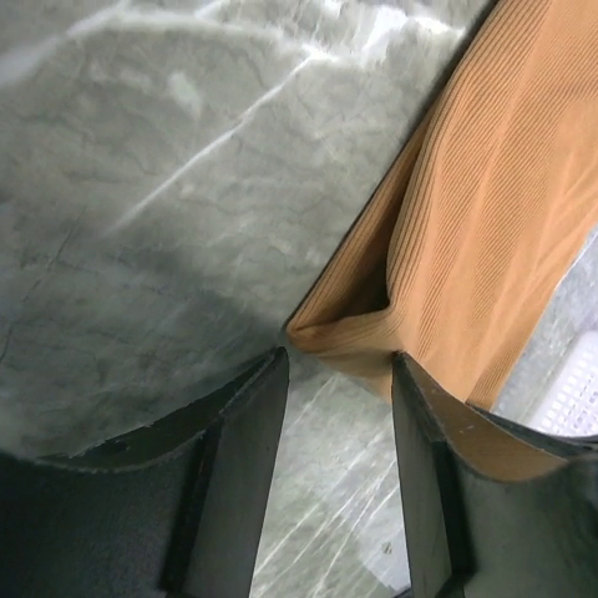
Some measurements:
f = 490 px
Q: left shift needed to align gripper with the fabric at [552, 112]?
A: no
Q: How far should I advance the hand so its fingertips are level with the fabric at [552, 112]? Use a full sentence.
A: To be level with the fabric at [552, 112], the gripper must still advance 3.2 inches.
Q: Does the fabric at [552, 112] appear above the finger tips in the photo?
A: Yes.
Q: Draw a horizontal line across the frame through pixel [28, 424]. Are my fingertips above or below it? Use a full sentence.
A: The fingertips appear above pixel [28, 424] in the frame.
